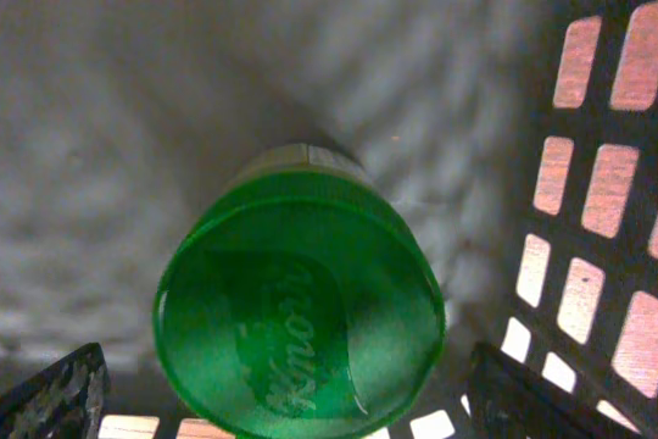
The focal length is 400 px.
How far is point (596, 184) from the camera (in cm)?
11.6
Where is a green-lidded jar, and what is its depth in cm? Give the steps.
Pixel: (300, 315)
Edge pixels: (199, 220), (409, 405)
Span in the image = √((409 - 199)² + (405 - 220)²) = 280 px
Actual span ≈ 6.5 cm
Distance = focal length · actual span / span in the image = 400 · 6.5 / 280 = 9.3 cm
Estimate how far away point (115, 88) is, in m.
0.155
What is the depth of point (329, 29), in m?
0.146
